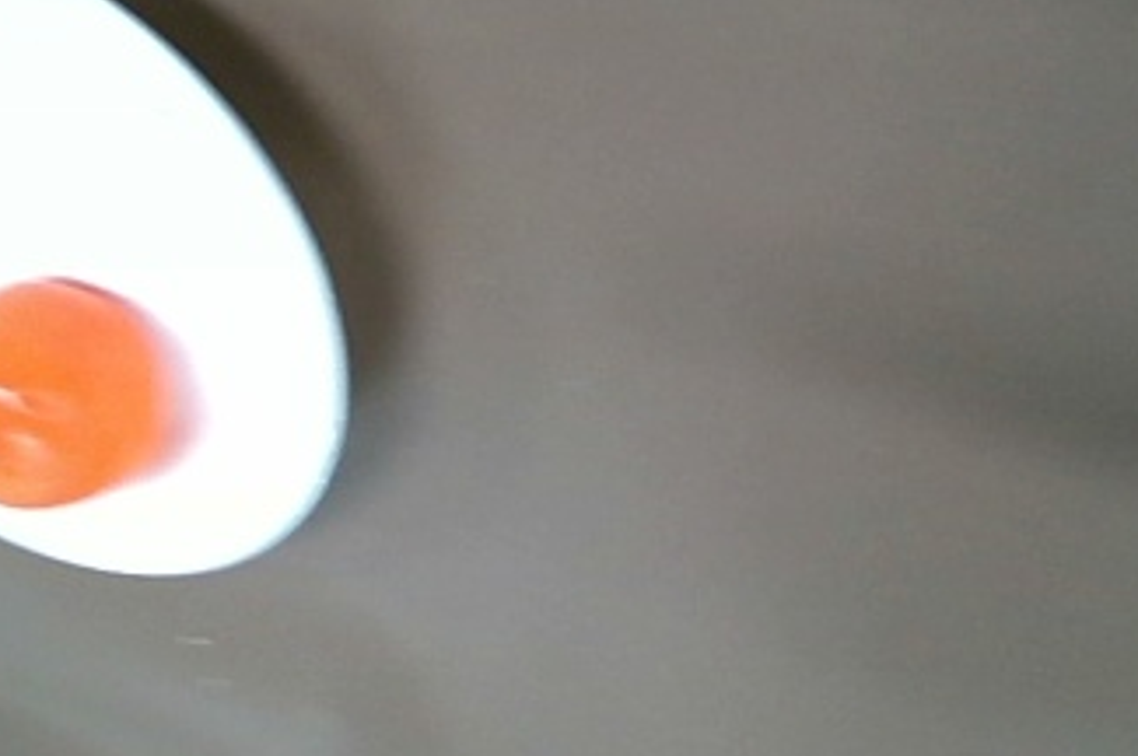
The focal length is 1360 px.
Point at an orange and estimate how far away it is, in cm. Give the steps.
Position in the image: (61, 386)
Endpoints: (19, 286), (89, 495)
Apparent span = sqrt((89 - 19)**2 + (495 - 286)**2) = 220 px
Physical span ~ 6.8 cm
Distance = focal length * physical span / apparent span = 1360 * 6.8 / 220 = 42.0 cm
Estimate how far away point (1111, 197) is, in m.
0.31
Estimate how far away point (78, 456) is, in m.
0.41
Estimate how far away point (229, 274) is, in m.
0.40
